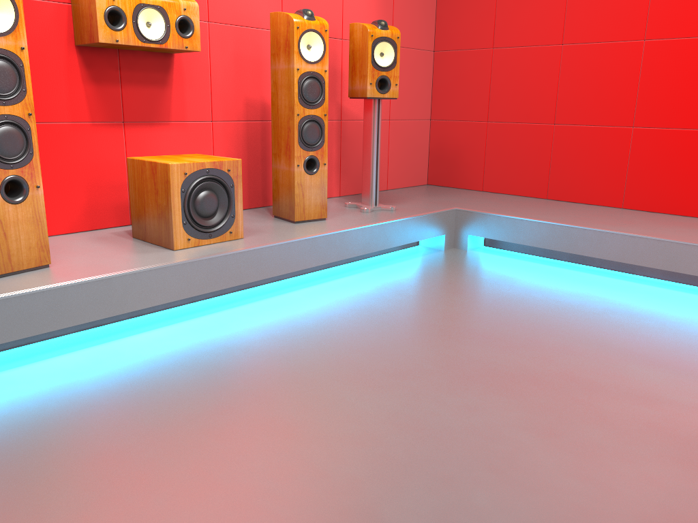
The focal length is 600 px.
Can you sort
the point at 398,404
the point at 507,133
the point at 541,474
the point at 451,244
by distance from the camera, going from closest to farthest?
1. the point at 541,474
2. the point at 398,404
3. the point at 451,244
4. the point at 507,133

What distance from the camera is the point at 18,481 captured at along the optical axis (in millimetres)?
1383

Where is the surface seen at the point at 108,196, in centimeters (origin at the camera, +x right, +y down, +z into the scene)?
(-115, -31, 289)

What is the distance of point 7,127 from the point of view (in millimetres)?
2022

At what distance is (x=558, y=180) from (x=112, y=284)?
301cm

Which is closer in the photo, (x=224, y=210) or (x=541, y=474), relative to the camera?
(x=541, y=474)

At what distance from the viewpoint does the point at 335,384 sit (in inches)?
74.7

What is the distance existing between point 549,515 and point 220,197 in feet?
6.10

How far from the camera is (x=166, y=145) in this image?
3066 millimetres

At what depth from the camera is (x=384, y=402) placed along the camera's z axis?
5.87ft

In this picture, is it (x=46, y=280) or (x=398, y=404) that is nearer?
(x=398, y=404)

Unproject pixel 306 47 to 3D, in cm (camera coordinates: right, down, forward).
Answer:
(-21, -105, 297)

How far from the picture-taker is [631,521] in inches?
50.7

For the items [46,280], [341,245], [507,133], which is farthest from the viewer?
[507,133]

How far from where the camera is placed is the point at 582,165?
3921mm

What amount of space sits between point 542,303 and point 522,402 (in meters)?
1.02

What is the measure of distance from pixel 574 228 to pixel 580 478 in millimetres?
2012

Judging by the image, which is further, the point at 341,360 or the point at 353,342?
the point at 353,342

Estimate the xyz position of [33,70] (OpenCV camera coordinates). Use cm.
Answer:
(-133, -81, 255)

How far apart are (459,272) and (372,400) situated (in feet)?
5.08

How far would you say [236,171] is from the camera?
2664mm

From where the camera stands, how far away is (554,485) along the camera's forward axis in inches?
55.3

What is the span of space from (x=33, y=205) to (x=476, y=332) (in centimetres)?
169
